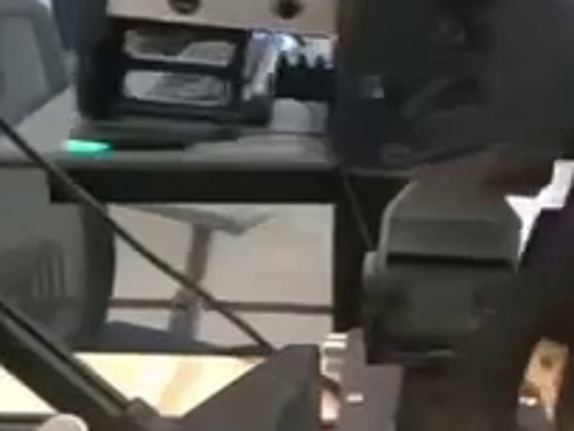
Under 87 centimeters from the camera, pixel 9,76? True or false?
False
Depth estimate for pixel 469,51, please. Report lengths in centimetres. Number only.
15.0
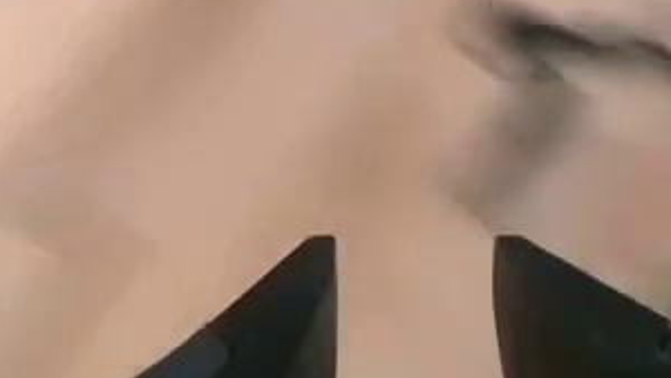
Under 20 centimeters from the camera, pixel 231,104? True or false?
False
Depth estimate for pixel 495,59, please. Report lengths in centimetres. Number only.
41.4
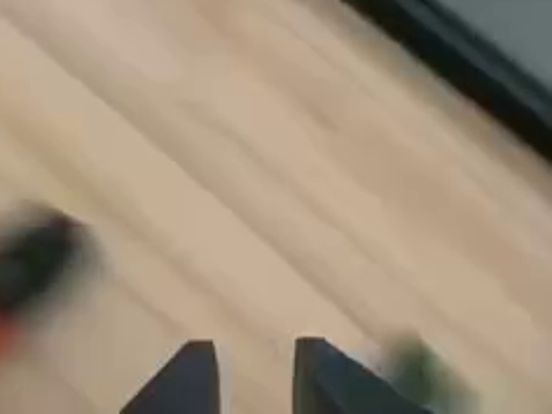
Under 70 centimeters from the camera, pixel 356,17? True or false?
True
Depth estimate for pixel 132,349, please. Report lengths in centimetres. Number only.
25.0
